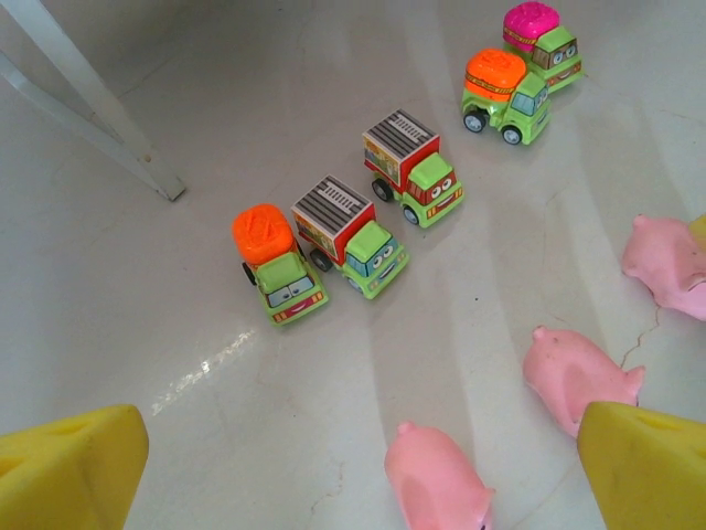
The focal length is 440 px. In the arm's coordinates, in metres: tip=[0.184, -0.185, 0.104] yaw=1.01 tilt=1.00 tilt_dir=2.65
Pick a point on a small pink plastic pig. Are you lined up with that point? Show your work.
Small pink plastic pig: pixel (442, 496)
Where the gripper would land if lowered vertically: (383, 465)
Offset right in the image ≈ 0.019 m
Offset up in the image ≈ -0.010 m
Image right, in the arm's axes = (cos(yaw), sin(yaw)) = (cos(1.01), sin(1.01)) = (0.532, 0.847)
Image up, in the arm's axes = (-sin(yaw), cos(yaw)) = (-0.847, 0.532)
Move = offset right × image right + offset up × image up = 0.019 × (0.532, 0.847) + (-0.010) × (-0.847, 0.532) = (0.019, 0.011) m
Target = tip + move = (0.184, -0.185) + (0.019, 0.011) = (0.203, -0.174) m
Length of the move = √(0.019² + 0.011²) = 0.022 m
Lined up (within 0.02 m)? 0.022 ≥ 0.02, so no
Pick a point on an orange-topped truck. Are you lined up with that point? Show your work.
Orange-topped truck: pixel (276, 265)
Where the gripper would land if lowered vertically: (383, 465)
Offset right in the image ≈ -0.042 m
Offset up in the image ≈ 0.081 m
Image right, in the arm's axes = (cos(yaw), sin(yaw)) = (cos(1.01), sin(1.01)) = (0.532, 0.847)
Image up, in the arm's axes = (-sin(yaw), cos(yaw)) = (-0.847, 0.532)
Move = offset right × image right + offset up × image up = -0.042 × (0.532, 0.847) + 0.081 × (-0.847, 0.532) = (-0.091, 0.008) m
Target = tip + move = (0.184, -0.185) + (-0.091, 0.008) = (0.093, -0.177) m
Length of the move = √((-0.091)² + 0.008²) = 0.091 m
Lined up (within 0.02 m)? 0.091 ≥ 0.02, so no
